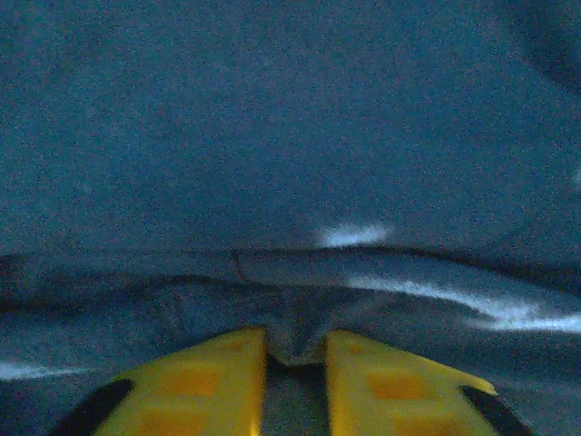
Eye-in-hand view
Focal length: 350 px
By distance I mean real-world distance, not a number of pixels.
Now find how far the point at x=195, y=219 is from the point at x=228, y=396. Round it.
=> 2 inches
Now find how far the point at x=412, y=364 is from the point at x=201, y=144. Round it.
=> 3 inches
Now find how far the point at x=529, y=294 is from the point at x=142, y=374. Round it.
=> 4 inches
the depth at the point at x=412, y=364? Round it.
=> 3 inches
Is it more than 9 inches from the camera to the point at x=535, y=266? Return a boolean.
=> False
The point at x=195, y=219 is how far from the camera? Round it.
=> 4 inches
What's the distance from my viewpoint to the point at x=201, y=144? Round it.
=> 4 inches
